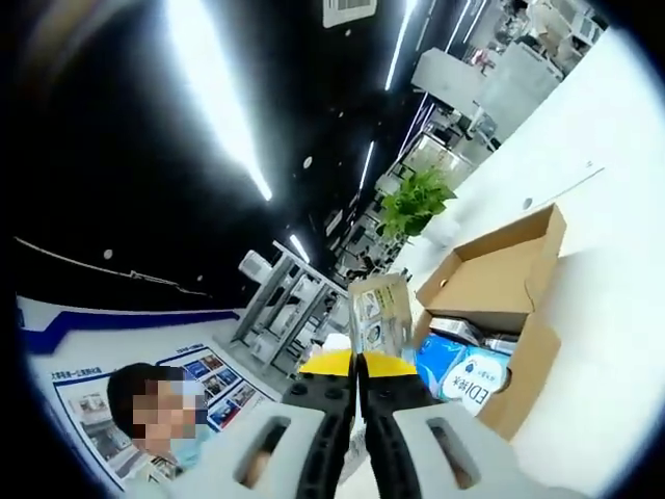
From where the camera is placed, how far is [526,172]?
45.2 centimetres

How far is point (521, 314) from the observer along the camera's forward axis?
7.45 inches

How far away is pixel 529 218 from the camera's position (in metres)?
0.245

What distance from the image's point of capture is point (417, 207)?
65.8cm

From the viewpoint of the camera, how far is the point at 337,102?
8.902ft

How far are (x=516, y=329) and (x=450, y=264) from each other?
29.0 centimetres

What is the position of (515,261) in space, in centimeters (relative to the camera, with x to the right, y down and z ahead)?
(26.1, 1.2, 26.8)

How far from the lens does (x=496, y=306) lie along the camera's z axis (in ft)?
0.801

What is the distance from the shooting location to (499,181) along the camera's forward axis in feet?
2.085

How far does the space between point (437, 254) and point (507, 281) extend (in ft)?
2.113

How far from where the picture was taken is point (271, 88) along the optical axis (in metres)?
1.696

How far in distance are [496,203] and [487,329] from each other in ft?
1.654

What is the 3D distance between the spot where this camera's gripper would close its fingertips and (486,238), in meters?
0.354

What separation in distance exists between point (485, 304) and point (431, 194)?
435 millimetres

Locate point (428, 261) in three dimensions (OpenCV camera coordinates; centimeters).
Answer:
(36.7, 3.5, 95.9)

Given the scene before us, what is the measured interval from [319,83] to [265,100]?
2.783 feet

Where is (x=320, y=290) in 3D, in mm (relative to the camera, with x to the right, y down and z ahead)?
(-301, 391, 2299)

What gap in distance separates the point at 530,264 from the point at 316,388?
310 millimetres

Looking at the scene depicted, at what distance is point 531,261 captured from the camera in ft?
0.750
